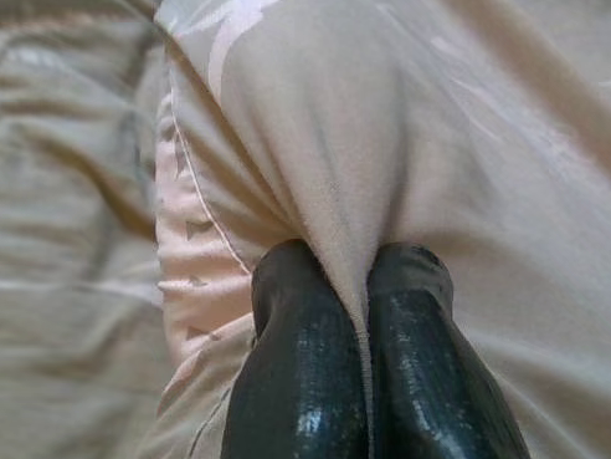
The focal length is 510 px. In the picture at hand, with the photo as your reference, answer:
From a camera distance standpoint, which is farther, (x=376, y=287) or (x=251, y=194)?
(x=251, y=194)

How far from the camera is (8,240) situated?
0.734ft

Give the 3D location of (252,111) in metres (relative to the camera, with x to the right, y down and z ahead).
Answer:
(-0.012, -0.027, 0.113)

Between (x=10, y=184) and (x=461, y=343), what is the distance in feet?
0.781

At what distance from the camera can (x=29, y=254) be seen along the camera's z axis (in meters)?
0.224

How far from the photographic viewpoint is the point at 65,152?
25.5cm

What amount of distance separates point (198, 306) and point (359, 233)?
0.090 metres

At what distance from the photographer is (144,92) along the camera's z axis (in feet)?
0.973

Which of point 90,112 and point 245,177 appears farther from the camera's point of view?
point 90,112

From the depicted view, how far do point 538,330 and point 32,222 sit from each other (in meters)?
0.217

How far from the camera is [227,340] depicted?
131 millimetres

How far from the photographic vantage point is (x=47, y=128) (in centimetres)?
25.9

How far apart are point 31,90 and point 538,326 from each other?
26.8 centimetres

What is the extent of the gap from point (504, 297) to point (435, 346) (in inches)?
2.45

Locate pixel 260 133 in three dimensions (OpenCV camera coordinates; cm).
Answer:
(-1.0, -2.0, 10.6)

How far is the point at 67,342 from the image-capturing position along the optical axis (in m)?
0.211

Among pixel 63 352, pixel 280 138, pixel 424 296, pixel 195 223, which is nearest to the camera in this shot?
pixel 424 296

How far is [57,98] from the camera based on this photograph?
27.0 centimetres

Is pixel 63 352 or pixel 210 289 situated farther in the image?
pixel 63 352

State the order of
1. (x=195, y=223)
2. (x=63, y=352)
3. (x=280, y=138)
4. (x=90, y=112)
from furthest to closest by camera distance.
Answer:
(x=90, y=112), (x=63, y=352), (x=195, y=223), (x=280, y=138)

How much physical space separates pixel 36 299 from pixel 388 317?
197 millimetres

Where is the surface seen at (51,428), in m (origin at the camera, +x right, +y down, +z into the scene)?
(-0.099, 0.078, 0.194)

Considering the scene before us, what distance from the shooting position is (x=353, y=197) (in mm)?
86
